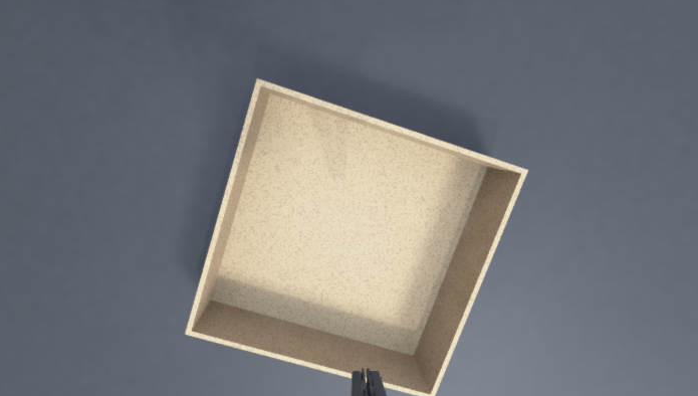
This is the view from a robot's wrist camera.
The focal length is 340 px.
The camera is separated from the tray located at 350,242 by 200 mm.
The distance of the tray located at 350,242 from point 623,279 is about 175 mm.
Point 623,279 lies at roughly 227 mm from the camera.
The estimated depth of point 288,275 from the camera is 200 mm.
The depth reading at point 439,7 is 184 mm.
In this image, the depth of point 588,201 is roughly 214 mm.
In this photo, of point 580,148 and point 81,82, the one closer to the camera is point 81,82.
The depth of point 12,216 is 180 mm.
